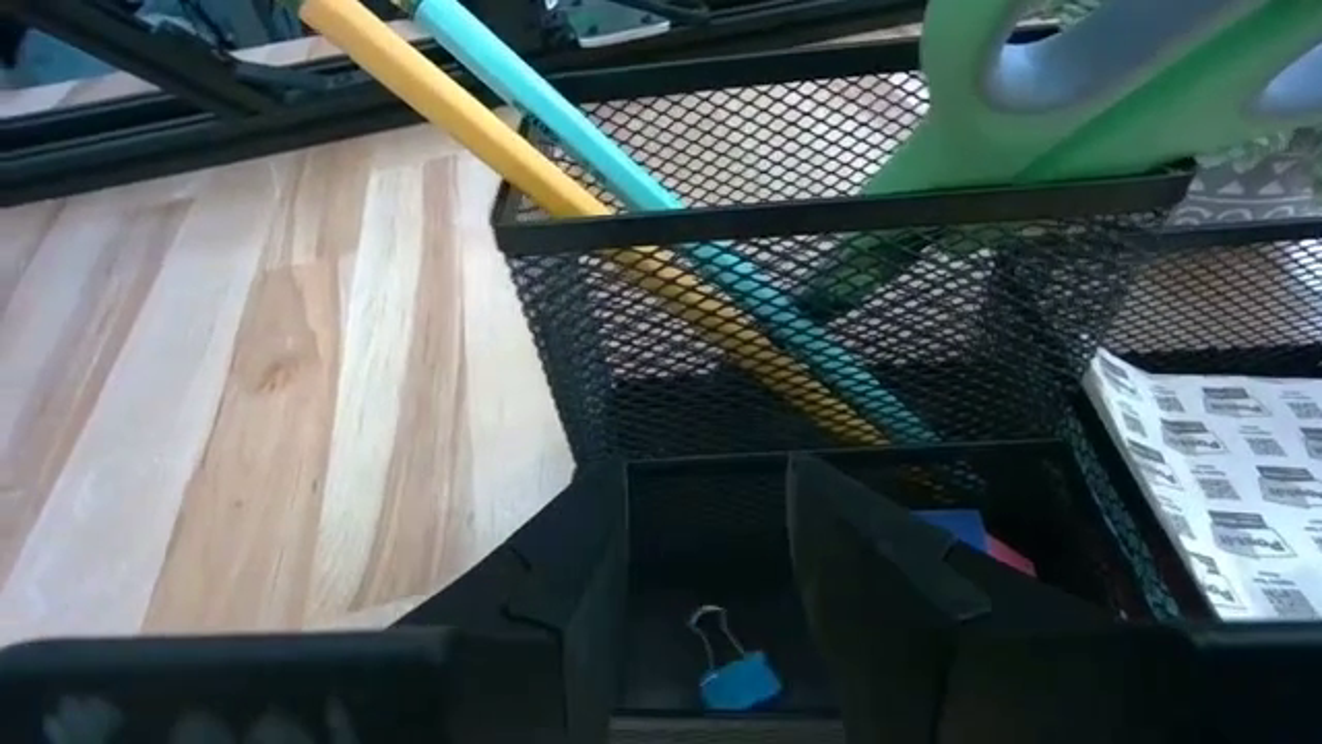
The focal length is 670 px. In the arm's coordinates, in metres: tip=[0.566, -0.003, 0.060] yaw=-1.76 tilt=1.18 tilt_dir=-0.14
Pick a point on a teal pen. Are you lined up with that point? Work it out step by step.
Teal pen: at (589, 153)
Spot straight below the gripper: (735, 641)
Error right in the picture ≈ -0.018 m
Error up in the picture ≈ 0.041 m
Picture right, in the arm's axes = (cos(yaw), sin(yaw)) = (cos(-1.76), sin(-1.76)) = (-0.188, -0.982)
Picture up, in the arm's axes = (-sin(yaw), cos(yaw)) = (0.982, -0.188)
Move = error right × picture right + error up × picture up = -0.018 × (-0.188, -0.982) + 0.041 × (0.982, -0.188) = (0.044, 0.010) m
New position = tip + move = (0.566, -0.003) + (0.044, 0.010) = (0.610, 0.007) m
Length of the move = √(0.044² + 0.010²) = 0.045 m
Lined up (within 0.02 m)? 0.045 ≥ 0.02, so no
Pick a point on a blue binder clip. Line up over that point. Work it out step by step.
Blue binder clip: at (736, 678)
Spot straight below the gripper: (735, 641)
Error right in the picture ≈ -0.001 m
Error up in the picture ≈ -0.009 m
Picture right, in the arm's axes = (cos(yaw), sin(yaw)) = (cos(-1.76), sin(-1.76)) = (-0.188, -0.982)
Picture up, in the arm's axes = (-sin(yaw), cos(yaw)) = (0.982, -0.188)
Move = error right × picture right + error up × picture up = -0.001 × (-0.188, -0.982) + (-0.009) × (0.982, -0.188) = (-0.009, 0.003) m
New position = tip + move = (0.566, -0.003) + (-0.009, 0.003) = (0.557, 0.000) m
Length of the move = √((-0.009)² + 0.003²) = 0.009 m
Lined up before the move (within 0.02 m)? 0.009 < 0.02, so yes
